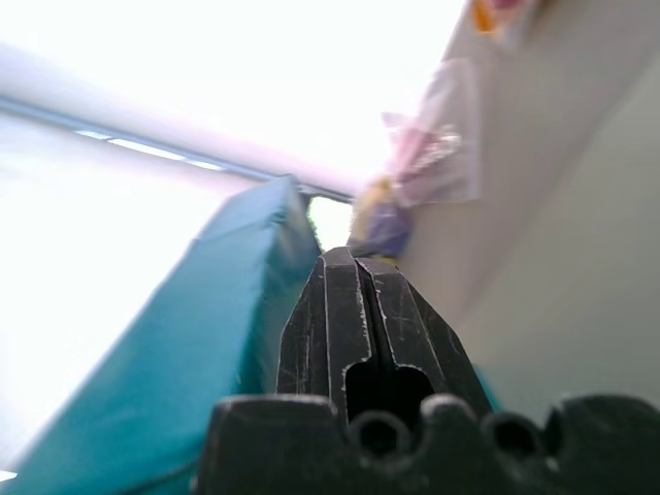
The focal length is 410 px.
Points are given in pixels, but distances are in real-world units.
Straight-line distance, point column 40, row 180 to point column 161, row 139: 235 mm.
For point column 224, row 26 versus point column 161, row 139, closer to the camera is point column 224, row 26.
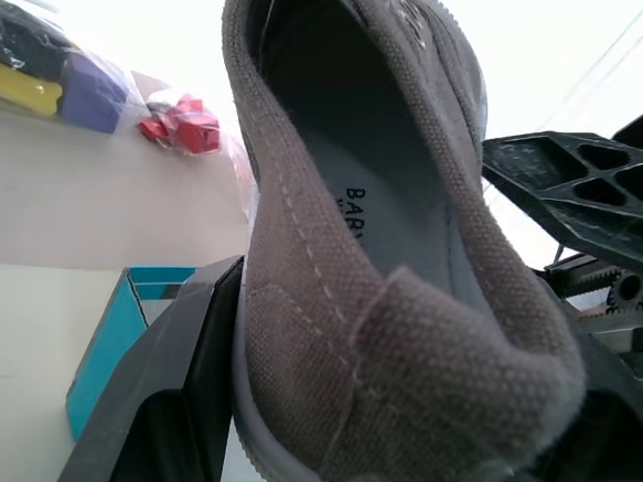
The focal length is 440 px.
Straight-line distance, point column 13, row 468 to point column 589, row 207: 230 mm.
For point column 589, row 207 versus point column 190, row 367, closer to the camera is point column 190, row 367.
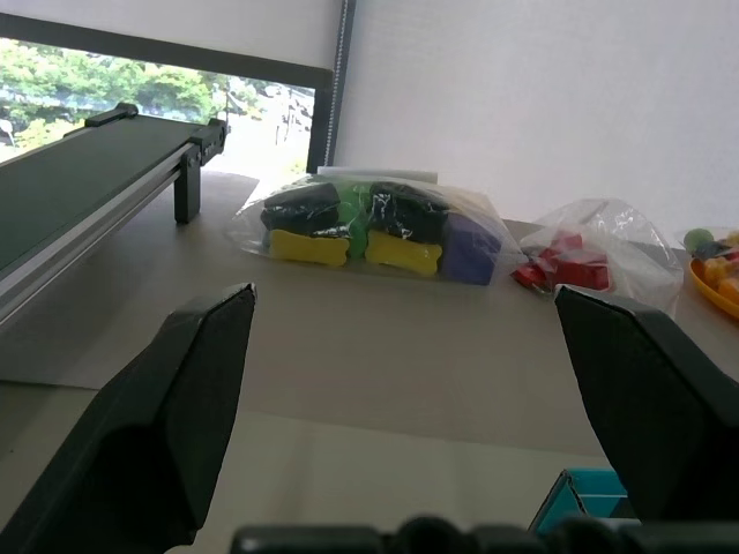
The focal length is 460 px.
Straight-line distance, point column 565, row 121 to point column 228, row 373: 785 mm.
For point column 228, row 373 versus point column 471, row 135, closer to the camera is point column 228, row 373.
